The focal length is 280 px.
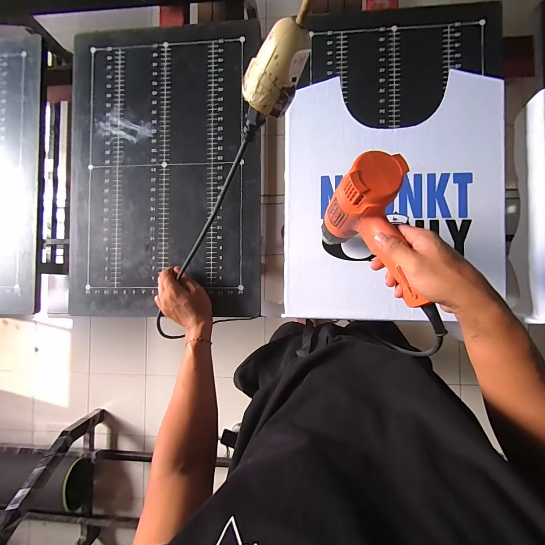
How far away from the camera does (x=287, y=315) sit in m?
0.55

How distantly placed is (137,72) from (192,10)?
0.913 feet

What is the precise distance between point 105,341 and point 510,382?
186.4cm

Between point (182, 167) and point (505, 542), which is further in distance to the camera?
point (182, 167)

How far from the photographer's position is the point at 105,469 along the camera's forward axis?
1549 mm

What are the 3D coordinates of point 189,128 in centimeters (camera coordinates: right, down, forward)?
(-16.9, -29.3, 57.4)

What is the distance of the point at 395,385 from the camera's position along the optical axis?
1.051ft

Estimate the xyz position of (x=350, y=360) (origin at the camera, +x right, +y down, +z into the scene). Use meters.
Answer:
(0.104, 0.118, 0.378)

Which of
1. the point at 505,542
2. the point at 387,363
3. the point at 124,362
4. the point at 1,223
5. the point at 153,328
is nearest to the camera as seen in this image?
the point at 505,542

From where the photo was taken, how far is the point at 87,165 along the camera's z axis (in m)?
0.59

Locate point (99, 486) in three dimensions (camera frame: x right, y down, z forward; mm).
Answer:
(-935, 1152, 1518)

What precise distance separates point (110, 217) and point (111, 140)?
0.535 feet

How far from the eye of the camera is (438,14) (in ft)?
1.80

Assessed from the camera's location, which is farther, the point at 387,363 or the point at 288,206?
the point at 288,206

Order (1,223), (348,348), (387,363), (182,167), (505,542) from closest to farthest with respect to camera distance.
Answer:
1. (505,542)
2. (387,363)
3. (348,348)
4. (182,167)
5. (1,223)

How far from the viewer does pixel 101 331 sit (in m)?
1.63

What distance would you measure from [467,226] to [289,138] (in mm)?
376

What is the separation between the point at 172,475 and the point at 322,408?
20.0cm

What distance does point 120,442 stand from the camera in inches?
63.46

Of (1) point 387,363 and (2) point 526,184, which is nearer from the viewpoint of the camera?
(1) point 387,363

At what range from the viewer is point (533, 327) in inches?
59.98

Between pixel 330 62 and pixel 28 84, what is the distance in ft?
2.14

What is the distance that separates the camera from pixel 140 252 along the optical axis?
57.4 centimetres
